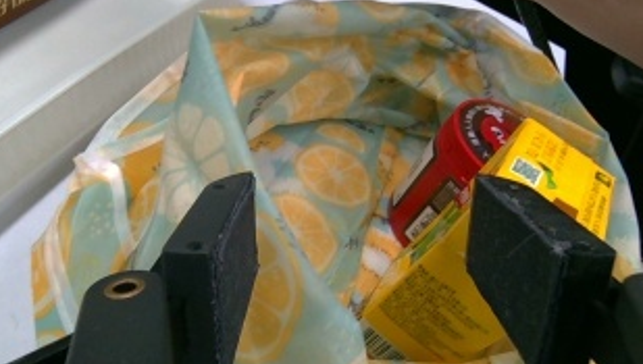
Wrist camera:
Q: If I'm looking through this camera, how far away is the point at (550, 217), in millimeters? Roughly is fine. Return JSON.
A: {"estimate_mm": 83}
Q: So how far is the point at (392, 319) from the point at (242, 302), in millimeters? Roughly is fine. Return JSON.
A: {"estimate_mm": 105}
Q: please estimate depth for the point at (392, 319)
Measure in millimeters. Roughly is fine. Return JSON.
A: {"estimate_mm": 181}
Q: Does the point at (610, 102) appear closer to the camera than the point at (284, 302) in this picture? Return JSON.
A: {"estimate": false}
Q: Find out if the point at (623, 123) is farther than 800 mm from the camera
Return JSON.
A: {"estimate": false}
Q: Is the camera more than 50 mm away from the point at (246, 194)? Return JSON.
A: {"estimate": true}
